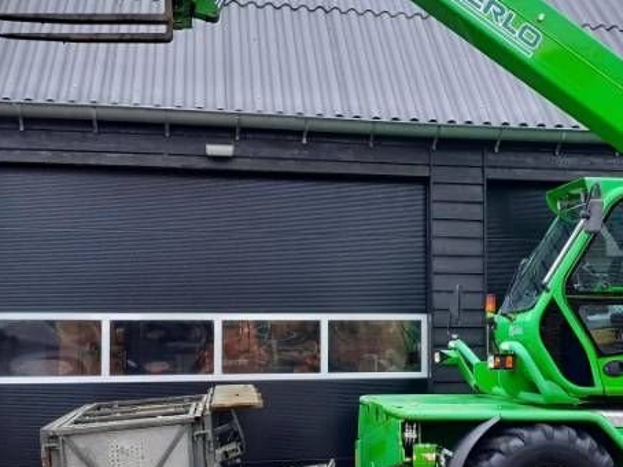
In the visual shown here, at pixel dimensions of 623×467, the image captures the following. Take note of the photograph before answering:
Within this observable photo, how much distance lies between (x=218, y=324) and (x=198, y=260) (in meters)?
0.62

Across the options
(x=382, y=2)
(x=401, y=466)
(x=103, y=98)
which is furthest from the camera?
(x=382, y=2)

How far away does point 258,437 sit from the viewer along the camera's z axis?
8.95m

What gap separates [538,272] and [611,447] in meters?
1.44

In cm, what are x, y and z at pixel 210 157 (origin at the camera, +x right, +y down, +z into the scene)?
(-89, -68, 914)

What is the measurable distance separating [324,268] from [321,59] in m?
2.24

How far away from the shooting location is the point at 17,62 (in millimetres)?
9395

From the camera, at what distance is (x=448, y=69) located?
10188 millimetres

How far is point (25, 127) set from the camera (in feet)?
29.5

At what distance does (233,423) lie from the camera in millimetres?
8300

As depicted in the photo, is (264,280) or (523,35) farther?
(264,280)

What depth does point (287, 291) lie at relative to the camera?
9.21 m

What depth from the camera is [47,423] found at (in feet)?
29.0

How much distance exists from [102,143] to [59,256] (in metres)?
1.06

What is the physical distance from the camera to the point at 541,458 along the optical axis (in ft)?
21.6

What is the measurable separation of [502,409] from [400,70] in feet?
14.4

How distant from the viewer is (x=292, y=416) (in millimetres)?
9018

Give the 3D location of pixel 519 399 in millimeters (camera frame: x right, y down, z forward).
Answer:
(1601, 1276, 7361)

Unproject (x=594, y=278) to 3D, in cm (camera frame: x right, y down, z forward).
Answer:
(206, 32, 692)

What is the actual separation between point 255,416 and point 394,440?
2.26 m

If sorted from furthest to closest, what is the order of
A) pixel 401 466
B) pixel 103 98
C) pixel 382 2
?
pixel 382 2, pixel 103 98, pixel 401 466

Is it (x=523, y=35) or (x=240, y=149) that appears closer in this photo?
(x=523, y=35)
